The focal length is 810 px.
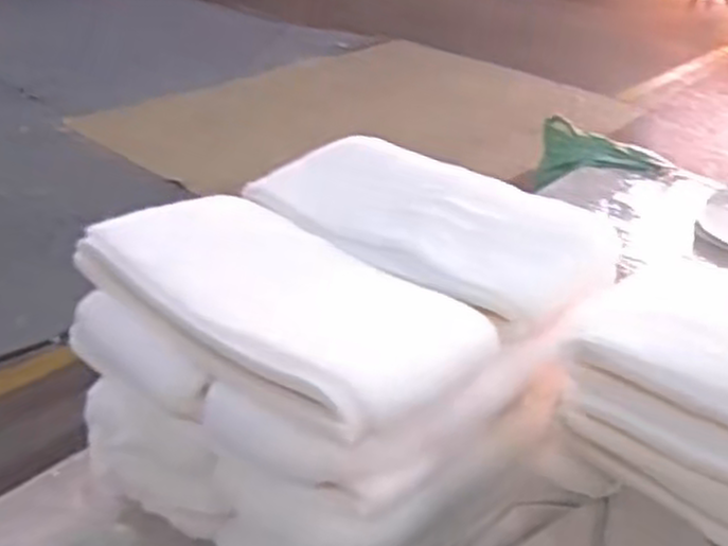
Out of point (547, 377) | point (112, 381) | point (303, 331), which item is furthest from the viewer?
point (112, 381)

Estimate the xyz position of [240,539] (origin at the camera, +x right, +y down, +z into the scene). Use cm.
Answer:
(-12.0, 27.6, 89.3)

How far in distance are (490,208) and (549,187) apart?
33.54 inches

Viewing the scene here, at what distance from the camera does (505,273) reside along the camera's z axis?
82.1 centimetres

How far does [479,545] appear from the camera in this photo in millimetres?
735

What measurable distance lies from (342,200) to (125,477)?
397mm

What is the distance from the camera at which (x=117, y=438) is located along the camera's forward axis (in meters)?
0.993

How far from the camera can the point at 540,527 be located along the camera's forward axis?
0.747 m

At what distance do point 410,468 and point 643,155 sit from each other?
128.4cm

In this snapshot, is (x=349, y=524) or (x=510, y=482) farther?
(x=510, y=482)

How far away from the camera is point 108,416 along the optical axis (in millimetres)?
1001

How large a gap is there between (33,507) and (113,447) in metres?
0.189

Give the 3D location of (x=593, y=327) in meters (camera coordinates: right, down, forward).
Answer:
(0.216, 0.051, 0.742)

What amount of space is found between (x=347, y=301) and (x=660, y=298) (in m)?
0.313

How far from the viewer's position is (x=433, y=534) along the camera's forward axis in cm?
84.3

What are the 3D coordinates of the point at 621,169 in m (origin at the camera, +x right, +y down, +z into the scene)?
(0.583, -0.239, 1.779)

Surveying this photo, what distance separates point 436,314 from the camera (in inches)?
30.72

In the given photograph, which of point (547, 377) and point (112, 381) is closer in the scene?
point (547, 377)

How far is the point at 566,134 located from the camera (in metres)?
1.914

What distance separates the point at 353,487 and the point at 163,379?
24.6cm

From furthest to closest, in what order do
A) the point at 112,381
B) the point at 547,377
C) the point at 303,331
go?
the point at 112,381, the point at 547,377, the point at 303,331

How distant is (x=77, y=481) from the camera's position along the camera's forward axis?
3.741 ft
